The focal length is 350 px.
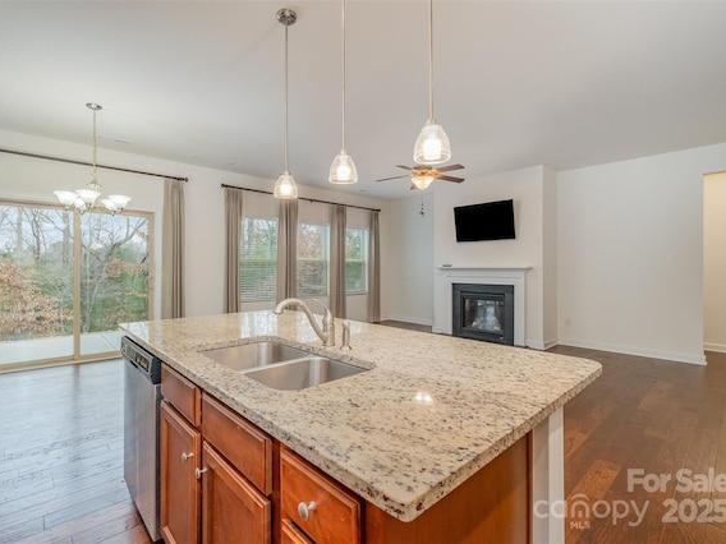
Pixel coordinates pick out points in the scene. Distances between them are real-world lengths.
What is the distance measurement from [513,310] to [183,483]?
17.1 feet

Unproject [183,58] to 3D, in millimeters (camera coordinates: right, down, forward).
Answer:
(-1329, -1579, 2563)

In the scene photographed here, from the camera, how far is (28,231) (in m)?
4.13

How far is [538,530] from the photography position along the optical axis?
3.66 feet

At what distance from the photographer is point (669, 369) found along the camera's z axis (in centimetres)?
440

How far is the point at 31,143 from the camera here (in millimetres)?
4045

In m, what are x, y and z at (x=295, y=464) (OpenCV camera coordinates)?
(-0.16, 0.46, 0.83)

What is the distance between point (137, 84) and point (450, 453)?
360cm

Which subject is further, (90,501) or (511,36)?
(511,36)

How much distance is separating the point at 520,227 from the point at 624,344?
2191 millimetres

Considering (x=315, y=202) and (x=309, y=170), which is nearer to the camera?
(x=309, y=170)

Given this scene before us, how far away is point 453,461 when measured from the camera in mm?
707

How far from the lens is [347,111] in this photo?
3497 mm

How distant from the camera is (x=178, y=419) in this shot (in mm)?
1385

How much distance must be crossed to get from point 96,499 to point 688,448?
3.83 meters

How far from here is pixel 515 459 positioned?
1.03 metres

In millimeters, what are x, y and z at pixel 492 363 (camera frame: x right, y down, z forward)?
(508, 361, 1416)

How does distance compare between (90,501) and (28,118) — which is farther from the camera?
(28,118)

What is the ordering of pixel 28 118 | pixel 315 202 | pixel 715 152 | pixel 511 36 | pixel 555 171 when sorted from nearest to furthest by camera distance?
pixel 511 36 → pixel 28 118 → pixel 715 152 → pixel 555 171 → pixel 315 202

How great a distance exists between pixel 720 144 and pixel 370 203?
5.40 metres

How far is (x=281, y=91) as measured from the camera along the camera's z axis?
3104mm

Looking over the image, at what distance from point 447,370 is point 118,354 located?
5.13m

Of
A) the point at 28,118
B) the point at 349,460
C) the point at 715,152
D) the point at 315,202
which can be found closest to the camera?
the point at 349,460
